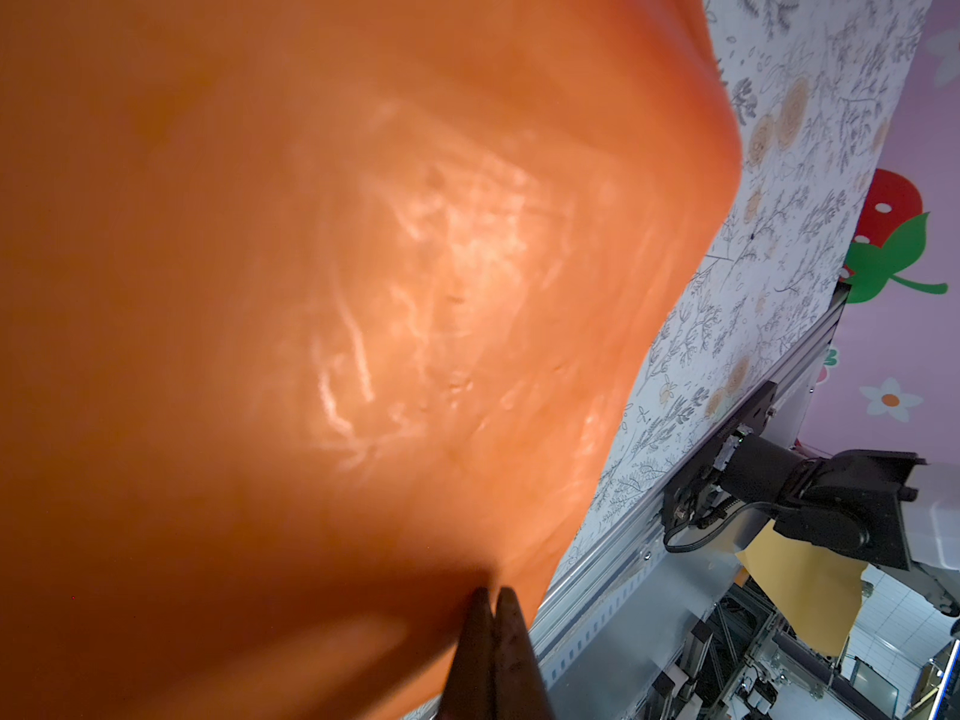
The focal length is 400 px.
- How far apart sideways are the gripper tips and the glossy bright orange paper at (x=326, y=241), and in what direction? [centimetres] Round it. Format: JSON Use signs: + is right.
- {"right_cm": -2}
